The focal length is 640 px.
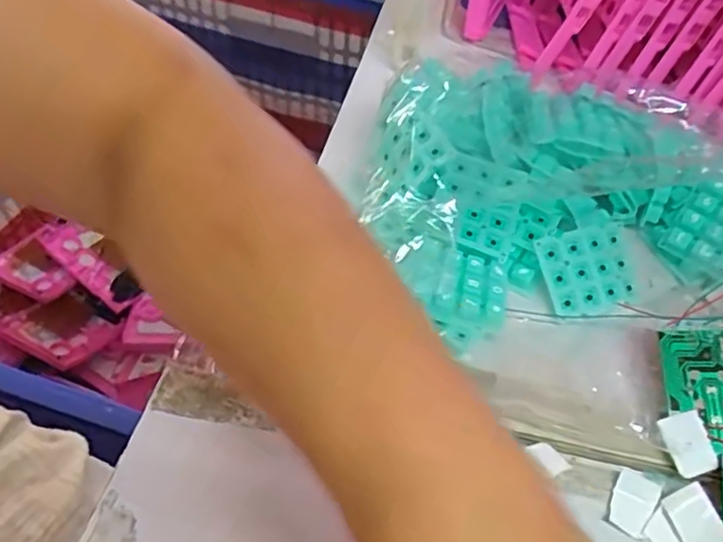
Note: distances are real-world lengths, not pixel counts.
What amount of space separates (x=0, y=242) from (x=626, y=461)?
3.453ft

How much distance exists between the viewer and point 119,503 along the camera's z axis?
0.961 feet

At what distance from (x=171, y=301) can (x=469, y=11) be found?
1.247ft

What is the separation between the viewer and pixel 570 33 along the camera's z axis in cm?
44.1

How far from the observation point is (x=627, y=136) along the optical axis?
394 mm

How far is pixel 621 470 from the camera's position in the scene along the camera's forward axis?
0.312 m

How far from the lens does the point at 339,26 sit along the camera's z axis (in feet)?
3.574

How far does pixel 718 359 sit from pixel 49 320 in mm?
966

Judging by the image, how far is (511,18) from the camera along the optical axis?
527 mm

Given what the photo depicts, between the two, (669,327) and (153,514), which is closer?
(153,514)

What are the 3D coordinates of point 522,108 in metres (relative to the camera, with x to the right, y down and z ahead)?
(0.104, -0.105, 0.405)

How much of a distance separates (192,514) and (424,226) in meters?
0.184

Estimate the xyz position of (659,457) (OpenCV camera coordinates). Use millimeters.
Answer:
(148, 93, 308)

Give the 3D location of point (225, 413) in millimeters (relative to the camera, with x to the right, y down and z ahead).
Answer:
(-67, 71, 322)

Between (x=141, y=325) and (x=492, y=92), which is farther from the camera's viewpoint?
(x=141, y=325)

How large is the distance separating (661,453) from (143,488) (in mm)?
248

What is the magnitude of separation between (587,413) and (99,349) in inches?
33.60

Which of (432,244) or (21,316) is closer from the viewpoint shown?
(432,244)

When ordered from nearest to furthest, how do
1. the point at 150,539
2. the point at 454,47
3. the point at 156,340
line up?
the point at 150,539 → the point at 454,47 → the point at 156,340

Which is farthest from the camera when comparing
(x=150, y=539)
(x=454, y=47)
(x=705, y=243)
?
(x=454, y=47)

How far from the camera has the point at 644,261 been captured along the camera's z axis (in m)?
0.390

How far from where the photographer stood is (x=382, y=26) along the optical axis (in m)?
0.521

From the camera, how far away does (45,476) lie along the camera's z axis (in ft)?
1.203
